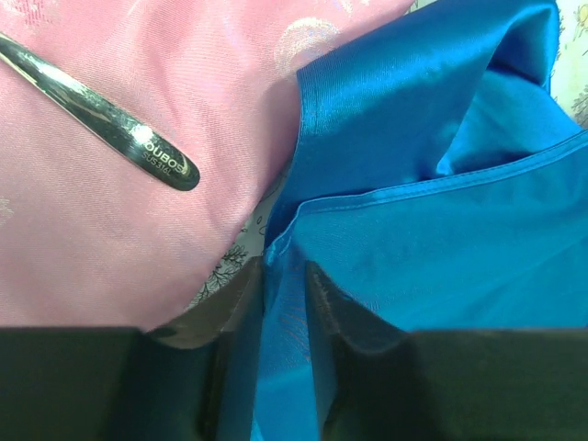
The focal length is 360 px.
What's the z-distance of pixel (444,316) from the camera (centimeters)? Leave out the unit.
21.4
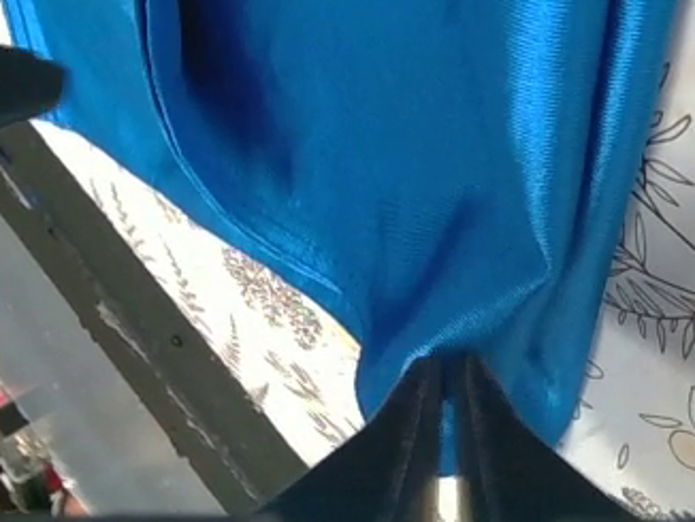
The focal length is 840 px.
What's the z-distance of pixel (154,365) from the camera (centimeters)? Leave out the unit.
39.8
